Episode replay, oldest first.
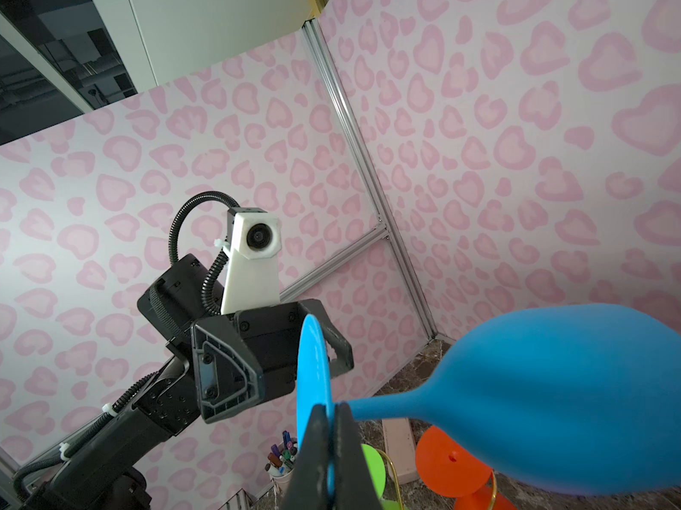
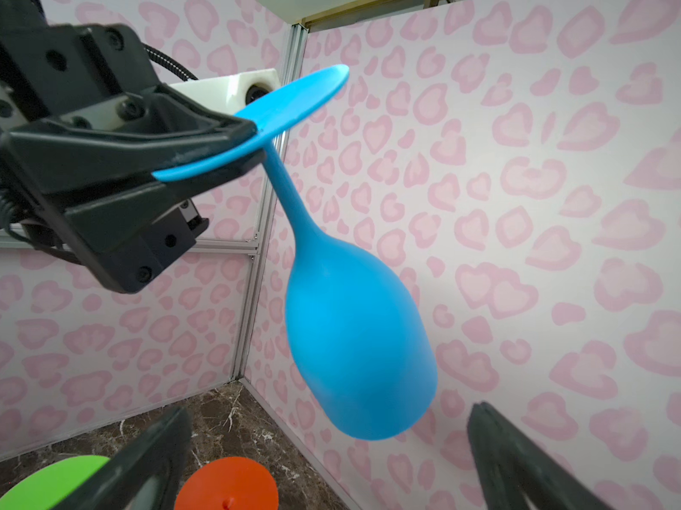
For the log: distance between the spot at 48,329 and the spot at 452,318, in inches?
31.0 inches
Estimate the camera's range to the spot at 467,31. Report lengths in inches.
20.3 inches
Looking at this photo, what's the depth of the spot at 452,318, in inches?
20.4 inches
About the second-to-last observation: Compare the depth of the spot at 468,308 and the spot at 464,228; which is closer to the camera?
the spot at 464,228
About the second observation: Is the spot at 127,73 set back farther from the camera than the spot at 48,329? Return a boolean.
false
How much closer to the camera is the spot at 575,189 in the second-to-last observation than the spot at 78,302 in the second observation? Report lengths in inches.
4.1 inches
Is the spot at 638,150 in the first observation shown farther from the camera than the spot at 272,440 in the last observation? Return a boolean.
false
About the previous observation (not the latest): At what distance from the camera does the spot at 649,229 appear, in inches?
16.6 inches
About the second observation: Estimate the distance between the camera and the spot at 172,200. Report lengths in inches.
3.9 inches
